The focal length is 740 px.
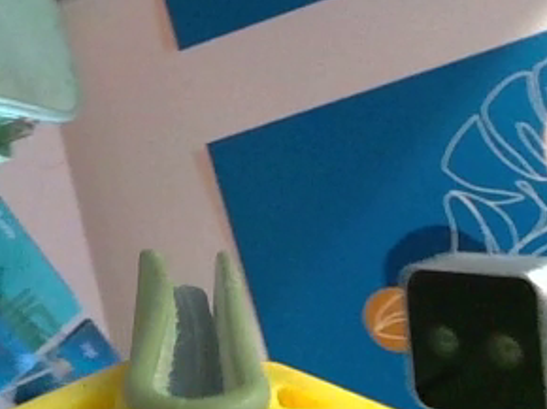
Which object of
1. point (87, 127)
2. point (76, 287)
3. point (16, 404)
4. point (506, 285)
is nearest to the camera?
point (506, 285)

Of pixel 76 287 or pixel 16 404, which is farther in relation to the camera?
pixel 76 287

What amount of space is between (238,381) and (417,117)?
742mm

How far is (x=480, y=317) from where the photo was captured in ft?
0.680

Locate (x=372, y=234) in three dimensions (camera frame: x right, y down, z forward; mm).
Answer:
(98, 29, 777)

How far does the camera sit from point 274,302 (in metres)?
0.780

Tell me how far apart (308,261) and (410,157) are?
0.149m

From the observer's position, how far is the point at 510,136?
2.529 ft

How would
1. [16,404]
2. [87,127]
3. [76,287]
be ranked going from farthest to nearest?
[87,127]
[76,287]
[16,404]

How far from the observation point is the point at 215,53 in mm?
812

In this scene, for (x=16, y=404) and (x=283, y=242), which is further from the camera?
(x=283, y=242)

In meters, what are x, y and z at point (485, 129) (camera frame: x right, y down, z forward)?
(0.213, -0.078, 0.775)

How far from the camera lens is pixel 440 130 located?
0.779 metres

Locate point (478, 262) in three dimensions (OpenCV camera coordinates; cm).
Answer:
(5.6, 1.6, 21.5)

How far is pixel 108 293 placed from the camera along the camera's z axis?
797 millimetres

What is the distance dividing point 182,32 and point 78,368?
0.512 m

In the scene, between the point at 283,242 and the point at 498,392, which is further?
the point at 283,242

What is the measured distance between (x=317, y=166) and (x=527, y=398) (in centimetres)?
59.4

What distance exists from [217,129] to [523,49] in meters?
0.325

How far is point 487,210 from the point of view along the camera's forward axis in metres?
0.767

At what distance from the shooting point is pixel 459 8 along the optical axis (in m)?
0.787

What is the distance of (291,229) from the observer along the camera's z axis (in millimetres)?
786

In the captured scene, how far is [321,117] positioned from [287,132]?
39 mm
